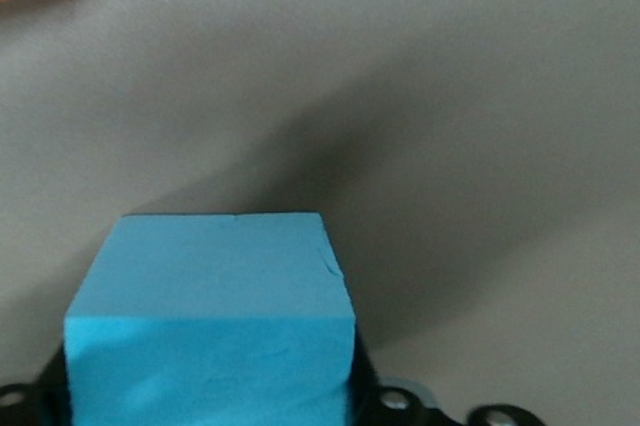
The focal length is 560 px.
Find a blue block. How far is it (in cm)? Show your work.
Pixel: (211, 321)
Edges: (65, 342), (352, 342)
Size in the image = 352 − 65 = 287 px
Real size ≈ 6.0 cm
Distance from the camera = focal length × real size / size in the image = 560 × 6.0 / 287 = 11.7 cm
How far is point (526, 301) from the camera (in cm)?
18.1
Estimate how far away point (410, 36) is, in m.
0.16
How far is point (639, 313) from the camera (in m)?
0.18
